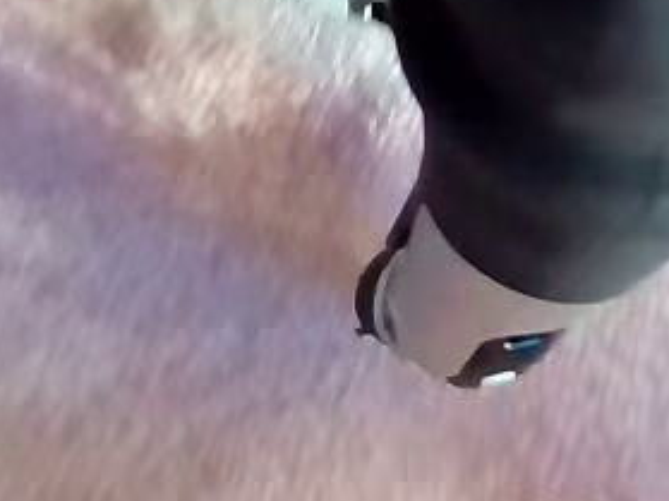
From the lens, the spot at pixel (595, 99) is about 0.075 meters away.
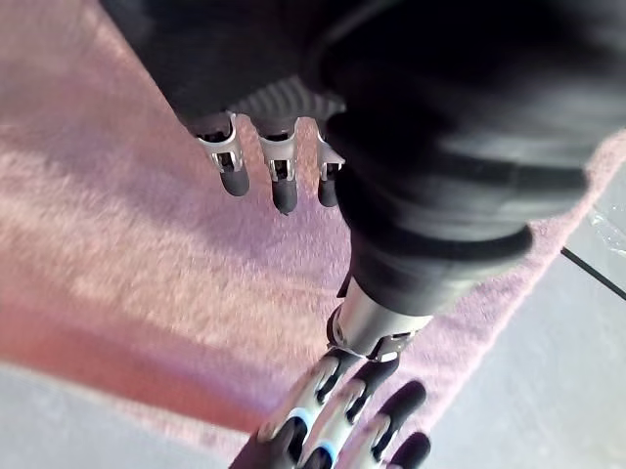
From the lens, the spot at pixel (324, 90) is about 0.069 meters away.
